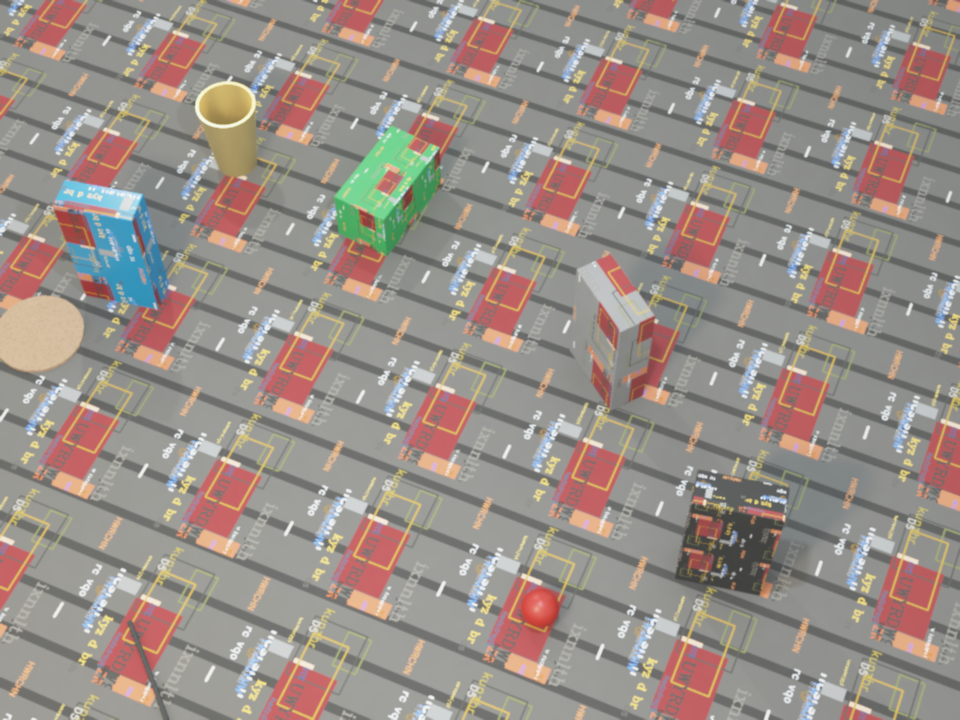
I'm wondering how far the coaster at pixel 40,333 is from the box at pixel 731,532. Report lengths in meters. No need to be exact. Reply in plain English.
Around 0.8 m, point to point.
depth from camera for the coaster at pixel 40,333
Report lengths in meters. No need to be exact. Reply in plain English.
Somewhere near 1.9 m.
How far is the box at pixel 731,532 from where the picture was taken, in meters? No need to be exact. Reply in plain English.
Looks like 1.6 m.
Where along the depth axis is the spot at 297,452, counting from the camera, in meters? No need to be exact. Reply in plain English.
The spot at 297,452 sits about 1.8 m away.
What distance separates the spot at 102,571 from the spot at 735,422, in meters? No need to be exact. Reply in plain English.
The distance is about 0.7 m.
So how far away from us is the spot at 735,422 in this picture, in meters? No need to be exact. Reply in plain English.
Estimated at 1.8 m.
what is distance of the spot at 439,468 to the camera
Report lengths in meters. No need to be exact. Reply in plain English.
About 1.8 m.
